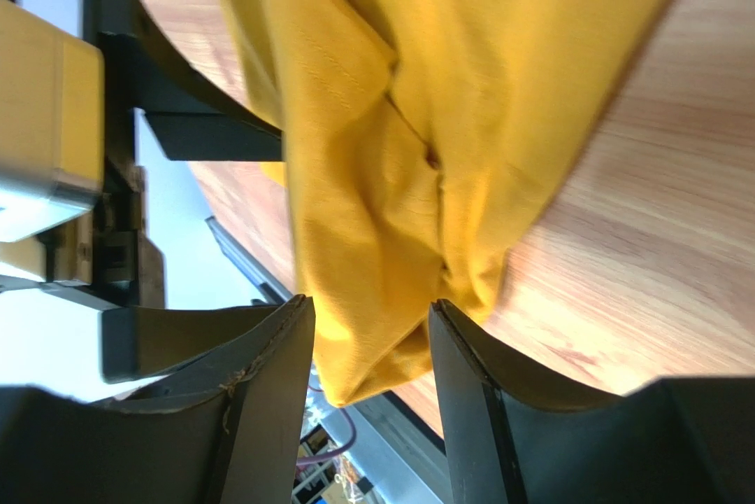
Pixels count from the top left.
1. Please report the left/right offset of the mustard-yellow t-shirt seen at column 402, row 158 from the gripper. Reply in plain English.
For the fingers to line up with the mustard-yellow t-shirt seen at column 402, row 158, the hand should shift 12 millimeters right.
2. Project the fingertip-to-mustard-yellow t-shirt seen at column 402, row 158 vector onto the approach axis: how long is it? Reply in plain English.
For the fingertips to be even with the mustard-yellow t-shirt seen at column 402, row 158, the arm must advance 47 millimeters.
